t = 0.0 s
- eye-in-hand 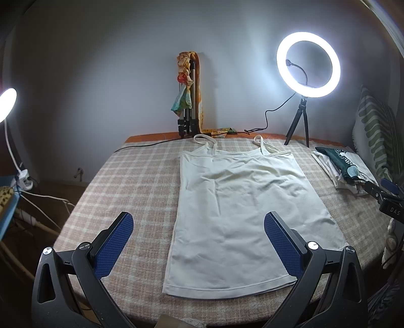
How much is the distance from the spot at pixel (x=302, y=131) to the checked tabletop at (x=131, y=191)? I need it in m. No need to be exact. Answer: 0.74 meters
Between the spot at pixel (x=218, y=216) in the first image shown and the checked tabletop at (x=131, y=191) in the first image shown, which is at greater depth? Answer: the checked tabletop at (x=131, y=191) in the first image shown
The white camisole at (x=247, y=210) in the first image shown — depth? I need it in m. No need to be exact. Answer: 0.29 meters
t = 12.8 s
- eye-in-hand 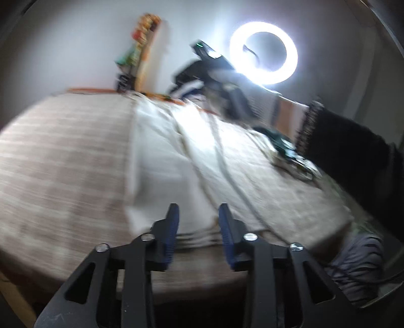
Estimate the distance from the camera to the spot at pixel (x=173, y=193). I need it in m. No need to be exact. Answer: 0.19 meters
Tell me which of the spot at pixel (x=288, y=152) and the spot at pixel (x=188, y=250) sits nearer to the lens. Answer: the spot at pixel (x=188, y=250)
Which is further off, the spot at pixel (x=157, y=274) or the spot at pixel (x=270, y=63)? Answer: the spot at pixel (x=270, y=63)
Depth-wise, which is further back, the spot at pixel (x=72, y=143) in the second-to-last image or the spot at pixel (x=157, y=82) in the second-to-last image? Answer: the spot at pixel (x=72, y=143) in the second-to-last image
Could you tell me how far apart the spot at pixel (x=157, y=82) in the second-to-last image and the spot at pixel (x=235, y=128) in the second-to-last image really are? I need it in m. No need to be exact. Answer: 0.35 meters
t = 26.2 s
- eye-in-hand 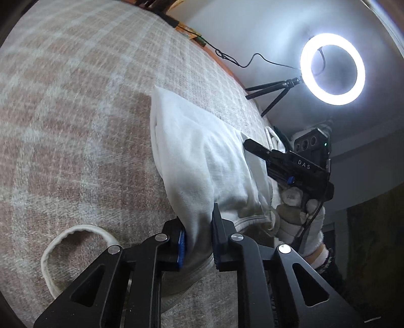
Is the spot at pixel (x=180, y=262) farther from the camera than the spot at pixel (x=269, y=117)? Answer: no
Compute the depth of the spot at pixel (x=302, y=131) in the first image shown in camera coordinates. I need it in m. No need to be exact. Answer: 0.61 meters
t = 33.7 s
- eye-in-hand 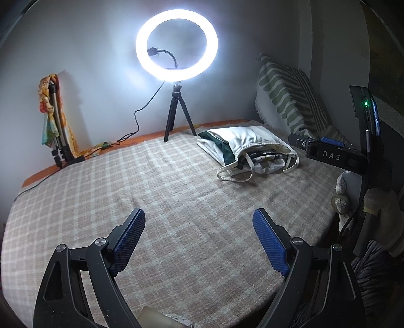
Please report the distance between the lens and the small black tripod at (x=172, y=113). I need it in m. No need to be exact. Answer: 0.51 meters
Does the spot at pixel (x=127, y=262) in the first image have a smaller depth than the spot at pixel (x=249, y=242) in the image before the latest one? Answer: no
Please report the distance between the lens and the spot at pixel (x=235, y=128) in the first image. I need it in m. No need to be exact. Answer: 0.60 meters
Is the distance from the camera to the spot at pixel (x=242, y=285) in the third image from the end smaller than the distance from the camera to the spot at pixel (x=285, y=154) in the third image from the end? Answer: yes
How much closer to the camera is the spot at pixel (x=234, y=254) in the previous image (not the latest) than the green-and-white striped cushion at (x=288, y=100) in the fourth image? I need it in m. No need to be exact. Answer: 0.58 meters
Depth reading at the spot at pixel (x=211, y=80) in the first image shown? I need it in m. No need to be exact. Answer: 0.48 meters
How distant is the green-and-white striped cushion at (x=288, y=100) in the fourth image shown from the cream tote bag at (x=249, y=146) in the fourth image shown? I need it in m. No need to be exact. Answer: 0.50 meters
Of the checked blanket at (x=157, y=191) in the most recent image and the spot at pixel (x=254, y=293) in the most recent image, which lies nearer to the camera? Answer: the spot at pixel (x=254, y=293) in the most recent image
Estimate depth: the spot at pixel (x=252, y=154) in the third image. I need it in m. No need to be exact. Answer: 0.21 meters
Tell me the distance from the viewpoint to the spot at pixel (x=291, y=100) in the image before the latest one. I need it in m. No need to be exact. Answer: 0.59 meters
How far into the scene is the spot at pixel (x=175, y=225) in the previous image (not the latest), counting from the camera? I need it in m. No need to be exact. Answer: 0.09 meters
